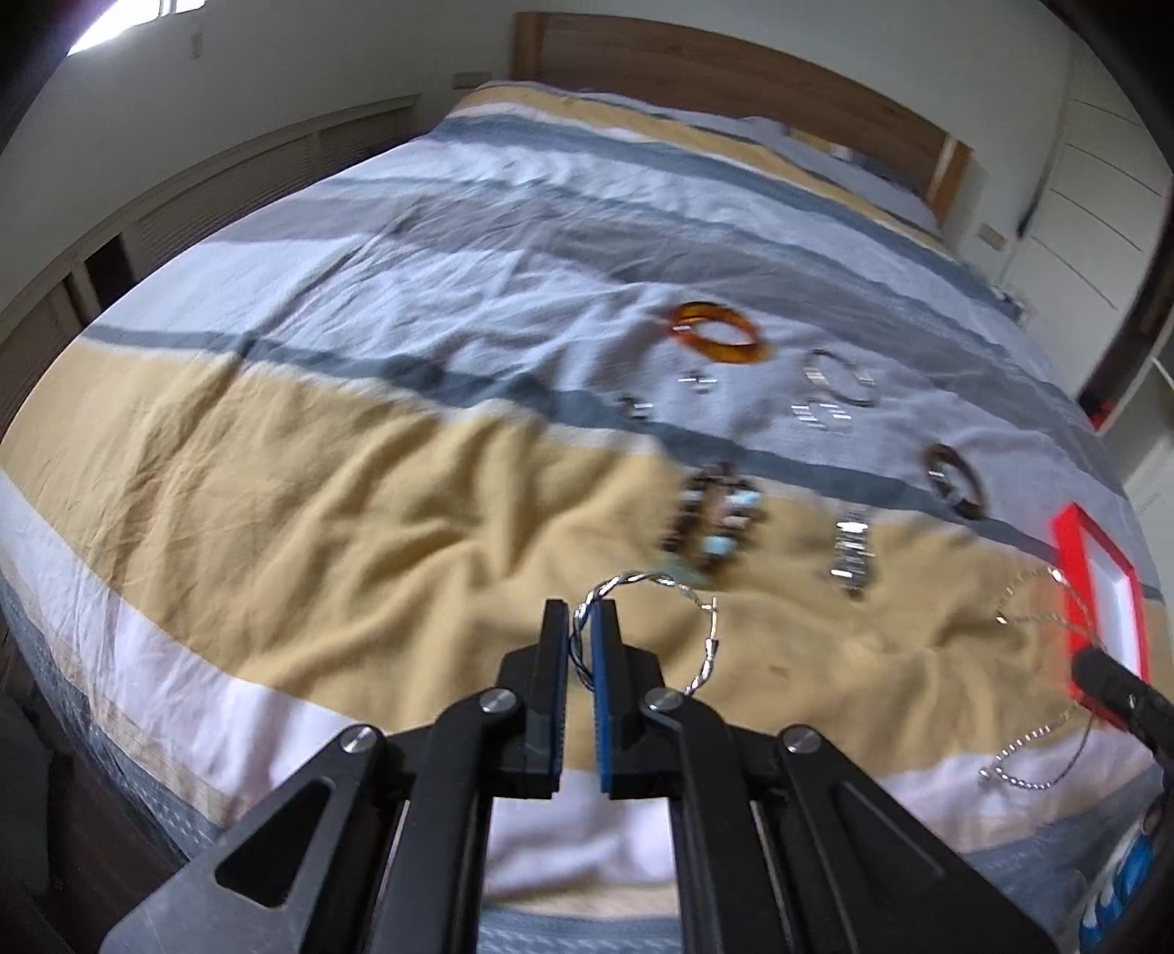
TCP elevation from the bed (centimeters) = 5.0
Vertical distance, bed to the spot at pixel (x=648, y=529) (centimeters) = 0.0
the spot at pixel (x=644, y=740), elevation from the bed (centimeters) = 9.4
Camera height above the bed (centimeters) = 17.5
